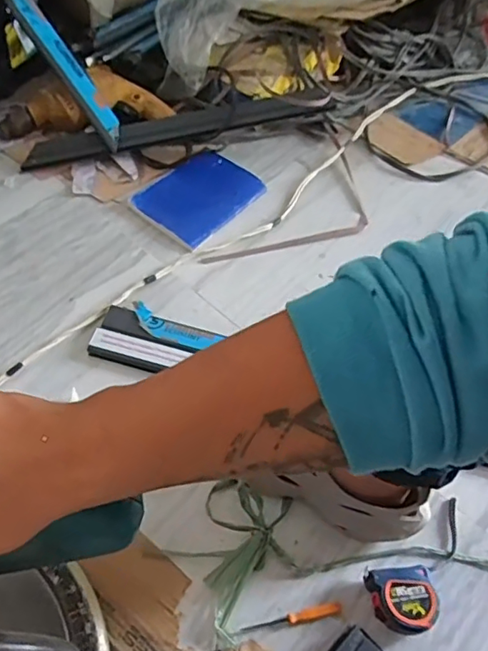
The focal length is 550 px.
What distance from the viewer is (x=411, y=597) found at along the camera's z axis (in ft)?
1.956

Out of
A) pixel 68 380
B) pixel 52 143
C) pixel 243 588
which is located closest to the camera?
pixel 243 588

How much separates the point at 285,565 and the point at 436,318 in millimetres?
506

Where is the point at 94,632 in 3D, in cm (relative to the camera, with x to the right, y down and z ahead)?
(-14.4, 29.6, 50.5)

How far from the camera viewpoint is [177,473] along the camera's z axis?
21.7 centimetres

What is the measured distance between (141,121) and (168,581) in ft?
2.578

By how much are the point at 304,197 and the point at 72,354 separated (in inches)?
19.34

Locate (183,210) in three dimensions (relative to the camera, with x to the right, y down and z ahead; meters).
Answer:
(-0.101, -0.189, 0.918)

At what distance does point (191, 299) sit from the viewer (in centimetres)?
83.5

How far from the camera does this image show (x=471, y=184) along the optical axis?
1.079 m

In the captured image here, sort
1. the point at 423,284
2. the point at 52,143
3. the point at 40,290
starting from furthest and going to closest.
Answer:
the point at 52,143
the point at 40,290
the point at 423,284

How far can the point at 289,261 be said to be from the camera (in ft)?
2.960

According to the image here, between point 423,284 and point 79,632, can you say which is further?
point 79,632

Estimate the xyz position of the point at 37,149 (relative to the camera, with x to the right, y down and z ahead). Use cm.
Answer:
(-35.9, -30.3, 94.9)

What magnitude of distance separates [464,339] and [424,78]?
117.5 cm

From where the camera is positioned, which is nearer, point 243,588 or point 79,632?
point 79,632

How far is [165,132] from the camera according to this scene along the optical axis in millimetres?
984

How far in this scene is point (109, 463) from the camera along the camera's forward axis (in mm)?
211

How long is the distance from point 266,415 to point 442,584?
555 mm

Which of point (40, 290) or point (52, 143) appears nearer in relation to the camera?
point (40, 290)

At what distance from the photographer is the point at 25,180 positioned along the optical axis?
0.944 metres

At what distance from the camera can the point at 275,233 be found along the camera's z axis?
92.8 centimetres

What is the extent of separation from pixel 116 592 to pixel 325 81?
973mm
